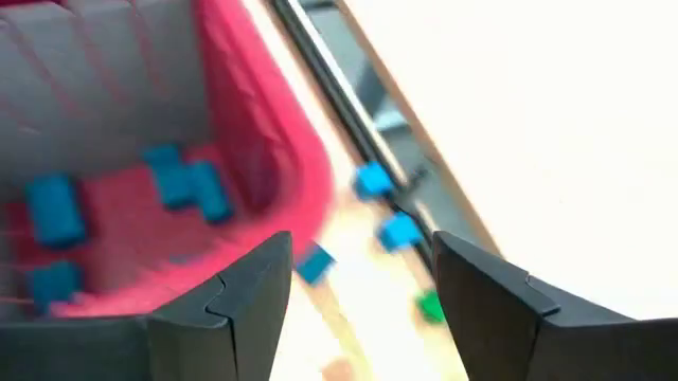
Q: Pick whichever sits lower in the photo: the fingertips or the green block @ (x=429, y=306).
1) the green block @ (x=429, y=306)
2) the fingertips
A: 1
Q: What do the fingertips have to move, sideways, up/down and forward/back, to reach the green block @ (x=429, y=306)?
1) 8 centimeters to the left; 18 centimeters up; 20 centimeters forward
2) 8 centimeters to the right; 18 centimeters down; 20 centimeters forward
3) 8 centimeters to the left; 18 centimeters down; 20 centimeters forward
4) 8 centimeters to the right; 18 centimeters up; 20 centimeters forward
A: 2
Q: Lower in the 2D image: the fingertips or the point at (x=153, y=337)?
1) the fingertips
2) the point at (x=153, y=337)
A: 2
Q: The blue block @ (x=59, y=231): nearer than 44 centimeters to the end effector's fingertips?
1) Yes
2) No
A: 1
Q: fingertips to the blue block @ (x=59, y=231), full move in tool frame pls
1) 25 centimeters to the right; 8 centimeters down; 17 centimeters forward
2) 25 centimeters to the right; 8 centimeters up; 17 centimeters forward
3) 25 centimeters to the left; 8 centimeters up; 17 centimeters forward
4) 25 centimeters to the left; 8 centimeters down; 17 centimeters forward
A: 4
